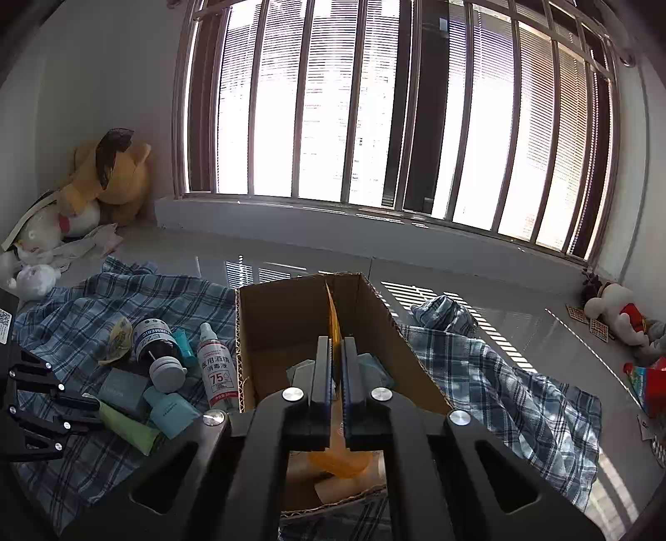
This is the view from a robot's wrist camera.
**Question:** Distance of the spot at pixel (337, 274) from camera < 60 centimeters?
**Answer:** yes

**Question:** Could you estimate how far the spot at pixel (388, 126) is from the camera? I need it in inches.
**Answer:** The spot at pixel (388, 126) lies at roughly 17.9 inches from the camera.

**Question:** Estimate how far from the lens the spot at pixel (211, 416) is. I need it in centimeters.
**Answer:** The estimated depth of the spot at pixel (211, 416) from the camera is 6.4 centimeters.

